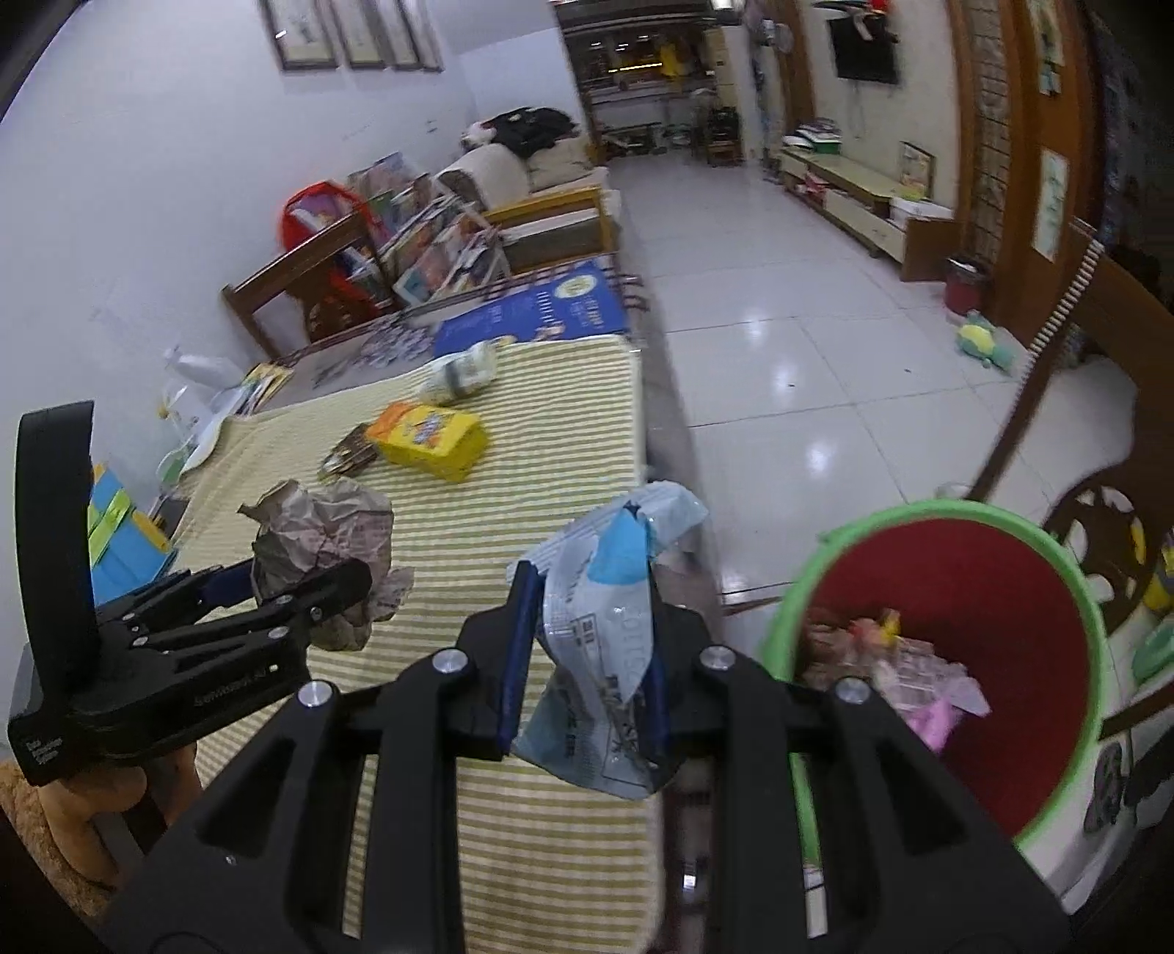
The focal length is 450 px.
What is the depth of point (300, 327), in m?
0.99
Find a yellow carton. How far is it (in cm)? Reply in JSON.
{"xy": [442, 442], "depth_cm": 39.0}
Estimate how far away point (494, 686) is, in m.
0.07
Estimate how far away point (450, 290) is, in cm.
138.5
